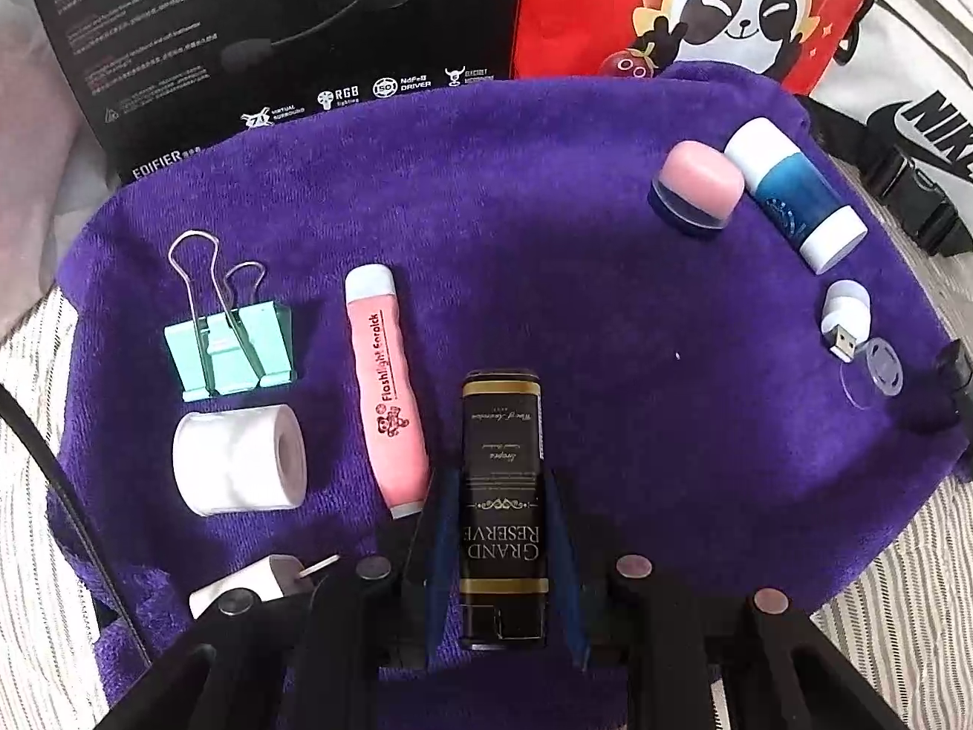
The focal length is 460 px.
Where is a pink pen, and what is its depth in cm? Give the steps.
Location: (390, 416)
Edges: (359, 395), (410, 386)
Apparent size = sqrt((410 - 359)**2 + (395 - 386)**2) = 52 px
Actual size ~ 1.5 cm
Depth = focal length * actual size / apparent size = 460 * 1.5 / 52 = 13.3 cm
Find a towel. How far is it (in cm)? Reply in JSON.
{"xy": [703, 423], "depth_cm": 14.2}
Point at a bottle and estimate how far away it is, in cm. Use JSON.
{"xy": [782, 178], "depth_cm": 16.3}
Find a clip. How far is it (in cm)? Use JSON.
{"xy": [238, 349], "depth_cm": 12.4}
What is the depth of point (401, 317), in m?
0.148
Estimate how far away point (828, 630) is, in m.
0.115
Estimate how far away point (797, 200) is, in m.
0.160
